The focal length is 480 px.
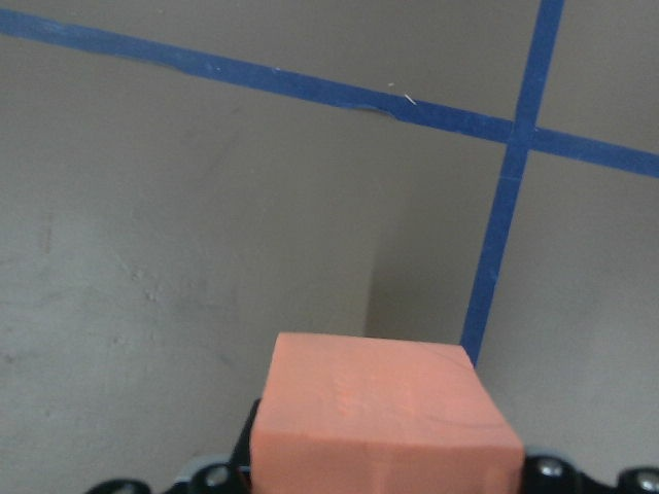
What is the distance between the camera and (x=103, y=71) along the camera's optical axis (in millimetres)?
198

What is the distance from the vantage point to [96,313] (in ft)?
0.70

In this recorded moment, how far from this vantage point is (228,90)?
19.9 centimetres

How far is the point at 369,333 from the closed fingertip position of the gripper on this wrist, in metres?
0.06

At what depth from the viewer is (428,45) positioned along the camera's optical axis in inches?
7.80

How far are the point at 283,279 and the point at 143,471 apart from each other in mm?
113

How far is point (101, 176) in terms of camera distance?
0.668 feet

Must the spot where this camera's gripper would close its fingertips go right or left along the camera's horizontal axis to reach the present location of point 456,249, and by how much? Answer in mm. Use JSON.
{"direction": "right", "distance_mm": 43}

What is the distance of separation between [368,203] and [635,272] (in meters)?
0.12

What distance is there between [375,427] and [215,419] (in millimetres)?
117

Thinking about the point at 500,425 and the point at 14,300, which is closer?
the point at 500,425

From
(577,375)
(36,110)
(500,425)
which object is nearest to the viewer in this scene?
(500,425)

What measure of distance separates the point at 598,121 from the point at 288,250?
14.4 cm

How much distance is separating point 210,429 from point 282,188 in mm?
116

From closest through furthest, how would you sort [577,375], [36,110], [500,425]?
[500,425]
[36,110]
[577,375]

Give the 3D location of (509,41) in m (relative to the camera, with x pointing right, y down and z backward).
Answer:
(0.074, -0.086, -0.198)

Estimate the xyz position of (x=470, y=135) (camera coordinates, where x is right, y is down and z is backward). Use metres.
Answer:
(0.059, -0.048, -0.204)

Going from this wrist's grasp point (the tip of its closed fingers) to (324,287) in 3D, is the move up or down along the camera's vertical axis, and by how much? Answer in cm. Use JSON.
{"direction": "up", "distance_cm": 4.1}

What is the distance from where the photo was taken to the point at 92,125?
20.1cm

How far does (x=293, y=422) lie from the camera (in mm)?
126

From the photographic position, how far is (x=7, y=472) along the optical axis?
0.22 metres

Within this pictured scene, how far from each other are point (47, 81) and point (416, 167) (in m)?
0.16

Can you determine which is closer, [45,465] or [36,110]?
[36,110]

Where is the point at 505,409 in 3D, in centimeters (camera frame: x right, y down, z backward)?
(8.1, 7.5, -22.2)

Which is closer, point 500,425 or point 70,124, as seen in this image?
point 500,425

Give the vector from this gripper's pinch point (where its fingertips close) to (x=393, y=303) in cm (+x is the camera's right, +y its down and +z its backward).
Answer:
(1.6, -3.4, -5.3)

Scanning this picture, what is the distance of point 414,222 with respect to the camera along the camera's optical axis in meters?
0.21
